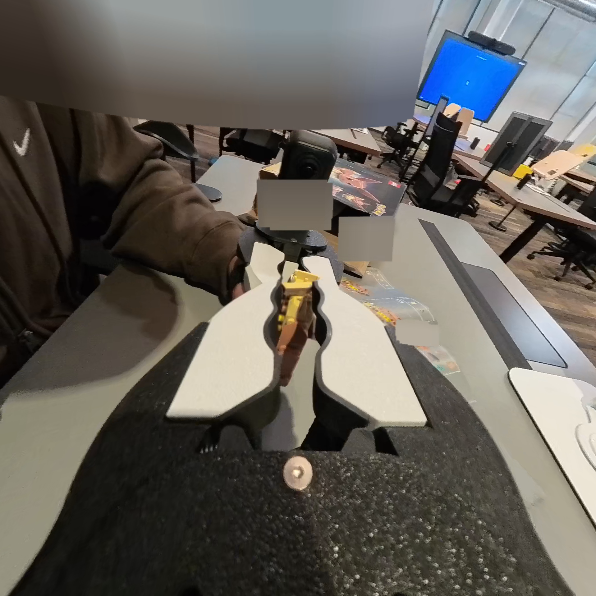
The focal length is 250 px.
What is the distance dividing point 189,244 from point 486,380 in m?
0.439

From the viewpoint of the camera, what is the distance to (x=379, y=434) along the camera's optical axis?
63 millimetres

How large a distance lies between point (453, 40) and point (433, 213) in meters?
5.858

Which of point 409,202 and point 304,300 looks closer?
point 304,300

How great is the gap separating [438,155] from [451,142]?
206 mm

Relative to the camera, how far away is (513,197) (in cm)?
186.6

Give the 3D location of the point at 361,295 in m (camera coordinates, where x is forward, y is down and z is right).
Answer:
(0.384, -0.004, 0.098)

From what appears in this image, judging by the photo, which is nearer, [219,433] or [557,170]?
[219,433]

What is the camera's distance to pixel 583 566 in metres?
0.218

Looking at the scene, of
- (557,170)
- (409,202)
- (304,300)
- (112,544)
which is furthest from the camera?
(409,202)

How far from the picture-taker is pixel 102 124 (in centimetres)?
28.4

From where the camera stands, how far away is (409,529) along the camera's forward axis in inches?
1.70

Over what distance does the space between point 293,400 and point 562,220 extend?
2700 millimetres

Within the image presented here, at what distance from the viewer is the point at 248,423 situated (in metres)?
0.069

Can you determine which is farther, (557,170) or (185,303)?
(557,170)

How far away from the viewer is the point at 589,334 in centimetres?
209.2

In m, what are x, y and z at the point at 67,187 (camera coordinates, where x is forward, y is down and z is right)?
(0.286, -0.125, -0.263)

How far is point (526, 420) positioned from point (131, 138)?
603 mm

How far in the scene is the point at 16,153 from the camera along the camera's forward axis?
20.3 centimetres

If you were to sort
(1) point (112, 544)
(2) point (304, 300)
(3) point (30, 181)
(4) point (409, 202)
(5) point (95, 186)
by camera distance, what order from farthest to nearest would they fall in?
(4) point (409, 202) → (5) point (95, 186) → (3) point (30, 181) → (2) point (304, 300) → (1) point (112, 544)

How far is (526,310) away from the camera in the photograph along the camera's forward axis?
497 millimetres

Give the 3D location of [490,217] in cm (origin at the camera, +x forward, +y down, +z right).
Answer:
(374.6, -119.2, 287.5)

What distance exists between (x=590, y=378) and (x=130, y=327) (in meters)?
0.668
